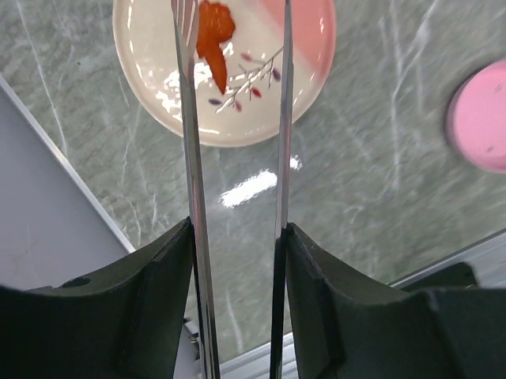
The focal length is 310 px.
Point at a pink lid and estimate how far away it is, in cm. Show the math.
Pixel: (477, 112)
Edge pixels: (476, 74), (476, 165)
Apparent span = 165 - 74 = 91 px
Real span ~ 9.2 cm
Distance from the camera = focal length * real span / apparent span = 310 * 9.2 / 91 = 31.3 cm
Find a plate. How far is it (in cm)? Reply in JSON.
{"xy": [241, 118], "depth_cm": 32.1}
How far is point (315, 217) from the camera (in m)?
0.369
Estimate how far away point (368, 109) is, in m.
0.331
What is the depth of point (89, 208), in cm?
36.9
